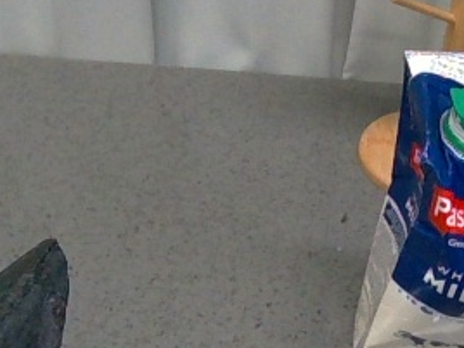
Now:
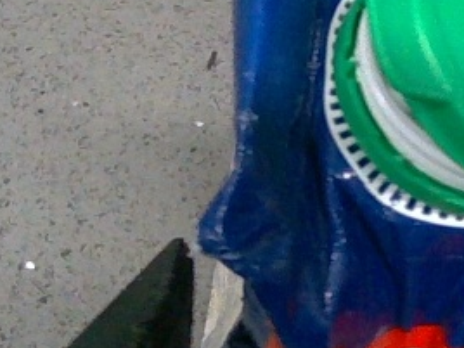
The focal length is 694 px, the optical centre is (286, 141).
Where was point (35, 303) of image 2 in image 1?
[254, 326]
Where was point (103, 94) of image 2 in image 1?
[283, 231]
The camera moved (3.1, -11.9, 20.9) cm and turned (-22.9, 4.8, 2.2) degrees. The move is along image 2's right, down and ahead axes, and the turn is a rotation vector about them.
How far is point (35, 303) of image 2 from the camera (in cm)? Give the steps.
Same point in image 1: (254, 326)
Lens distortion: small
Corrected for the turn = (254, 326) rotated by (22.9, -4.8, -2.2) degrees = (198, 46)
Shift in y = 46 - 303 = -257 px
Pixels from centre = 46 - 141 = -95 px
Depth = (focal length * move down - pixels from centre * move ahead) / shift = (694 * (-11.9) - (-95) * 20.9) / (-257) = (-8258.6 - (-1985.5)) / (-257) = -6273.1 / (-257) = 24.4 cm
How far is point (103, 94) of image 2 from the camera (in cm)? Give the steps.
Same point in image 1: (283, 231)
Lens distortion: small
Corrected for the turn = (283, 231) rotated by (22.9, -4.8, -2.2) degrees = (221, -51)
Shift in y = -51 - 94 = -145 px
Pixels from centre = -51 - 141 = -192 px
Depth = (focal length * move down - pixels from centre * move ahead) / shift = (694 * (-11.9) - (-192) * 20.9) / (-145) = (-8258.6 - (-4012.8)) / (-145) = -4245.8 / (-145) = 29.3 cm
